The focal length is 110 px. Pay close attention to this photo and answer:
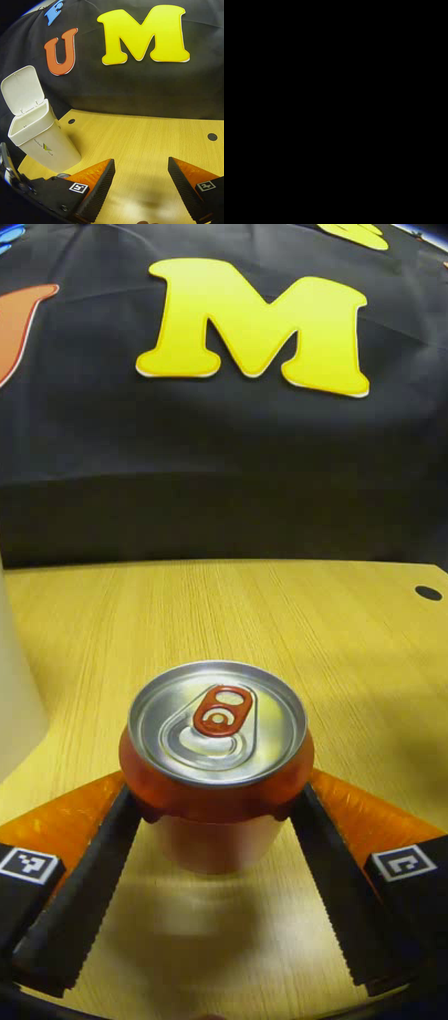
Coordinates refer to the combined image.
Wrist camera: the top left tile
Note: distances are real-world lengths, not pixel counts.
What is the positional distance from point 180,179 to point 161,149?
36.7cm

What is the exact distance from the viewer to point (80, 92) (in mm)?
626

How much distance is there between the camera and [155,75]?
15.54 inches

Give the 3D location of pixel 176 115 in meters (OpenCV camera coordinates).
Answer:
(0.323, 0.020, 0.501)

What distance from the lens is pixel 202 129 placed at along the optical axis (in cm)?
40.9

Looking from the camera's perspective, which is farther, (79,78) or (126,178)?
(79,78)

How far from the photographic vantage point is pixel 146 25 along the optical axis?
11.07 inches

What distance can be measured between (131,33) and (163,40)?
127mm

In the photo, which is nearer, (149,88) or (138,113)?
(149,88)

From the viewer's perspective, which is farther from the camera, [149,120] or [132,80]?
[149,120]

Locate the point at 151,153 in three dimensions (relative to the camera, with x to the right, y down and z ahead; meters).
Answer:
(0.152, 0.194, 0.410)

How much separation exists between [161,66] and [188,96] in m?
0.187

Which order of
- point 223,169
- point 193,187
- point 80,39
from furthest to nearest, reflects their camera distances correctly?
1. point 80,39
2. point 223,169
3. point 193,187

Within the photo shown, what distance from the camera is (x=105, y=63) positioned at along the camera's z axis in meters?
0.449

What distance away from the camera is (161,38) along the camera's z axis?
0.954 ft

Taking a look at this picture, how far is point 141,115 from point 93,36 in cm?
52.4

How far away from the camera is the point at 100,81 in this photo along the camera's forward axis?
0.521 meters

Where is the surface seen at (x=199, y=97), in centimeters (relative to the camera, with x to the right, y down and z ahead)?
(37.0, -7.3, 37.1)

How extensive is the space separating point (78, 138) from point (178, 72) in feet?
1.941

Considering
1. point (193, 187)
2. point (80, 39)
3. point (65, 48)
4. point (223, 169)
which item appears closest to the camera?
point (193, 187)

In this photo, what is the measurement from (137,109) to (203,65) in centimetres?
40.1

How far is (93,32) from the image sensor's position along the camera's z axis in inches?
15.05

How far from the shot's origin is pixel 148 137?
1.587 ft
